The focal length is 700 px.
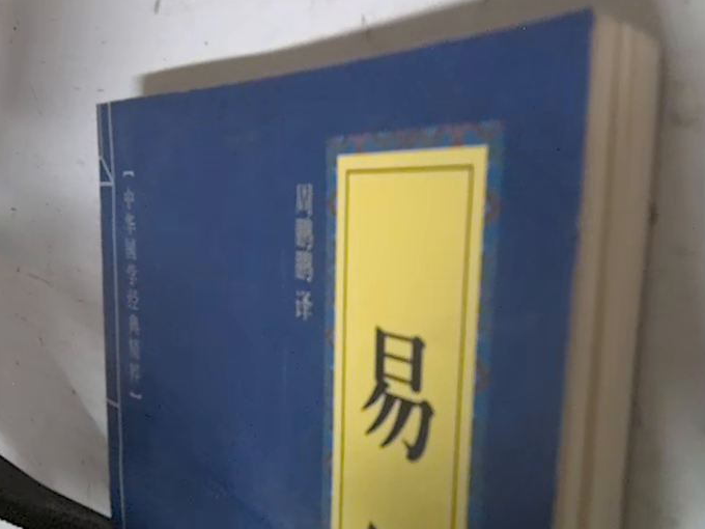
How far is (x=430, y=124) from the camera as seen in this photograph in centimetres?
9.0

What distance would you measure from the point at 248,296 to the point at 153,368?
41 millimetres

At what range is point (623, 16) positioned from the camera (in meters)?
0.085

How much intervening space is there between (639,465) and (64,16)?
0.185 meters

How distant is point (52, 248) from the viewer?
0.219 m

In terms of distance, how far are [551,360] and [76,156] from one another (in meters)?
0.163

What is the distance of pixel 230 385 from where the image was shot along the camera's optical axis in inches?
5.08

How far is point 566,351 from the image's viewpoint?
0.076 m

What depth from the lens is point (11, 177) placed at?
0.241 metres

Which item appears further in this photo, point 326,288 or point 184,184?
point 184,184

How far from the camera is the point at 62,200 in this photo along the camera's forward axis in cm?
21.2

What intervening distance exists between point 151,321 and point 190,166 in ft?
0.115

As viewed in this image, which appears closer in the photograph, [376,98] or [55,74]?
[376,98]

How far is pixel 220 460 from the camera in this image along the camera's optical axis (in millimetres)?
134

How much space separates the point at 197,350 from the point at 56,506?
83 mm

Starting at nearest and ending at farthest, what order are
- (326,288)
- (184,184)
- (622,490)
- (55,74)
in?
1. (622,490)
2. (326,288)
3. (184,184)
4. (55,74)

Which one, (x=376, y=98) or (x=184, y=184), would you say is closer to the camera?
(x=376, y=98)

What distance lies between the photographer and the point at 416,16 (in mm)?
108

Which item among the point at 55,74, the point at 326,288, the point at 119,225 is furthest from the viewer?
the point at 55,74

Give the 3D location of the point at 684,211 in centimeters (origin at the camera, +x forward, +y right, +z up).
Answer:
(8.1, 3.9, 0.6)

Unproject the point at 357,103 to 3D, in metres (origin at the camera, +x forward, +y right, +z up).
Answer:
(0.101, 0.001, 0.021)

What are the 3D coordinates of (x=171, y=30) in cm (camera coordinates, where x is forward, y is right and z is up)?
(15.9, -3.9, 4.7)

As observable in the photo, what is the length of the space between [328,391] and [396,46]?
51 millimetres
